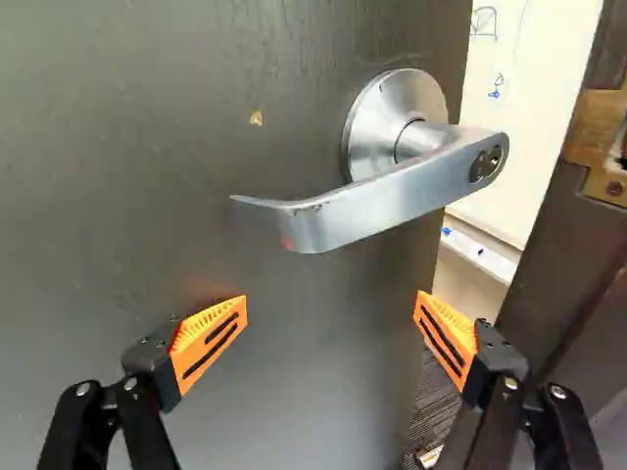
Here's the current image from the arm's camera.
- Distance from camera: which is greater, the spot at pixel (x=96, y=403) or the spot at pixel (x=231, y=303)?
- The spot at pixel (x=231, y=303).
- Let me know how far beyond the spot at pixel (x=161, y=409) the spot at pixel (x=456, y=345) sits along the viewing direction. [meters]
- 0.037 m.
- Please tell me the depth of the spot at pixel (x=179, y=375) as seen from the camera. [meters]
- 0.115 m.
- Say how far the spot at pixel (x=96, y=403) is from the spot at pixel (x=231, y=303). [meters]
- 0.078 m.
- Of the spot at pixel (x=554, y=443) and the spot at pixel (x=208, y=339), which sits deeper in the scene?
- The spot at pixel (x=208, y=339).
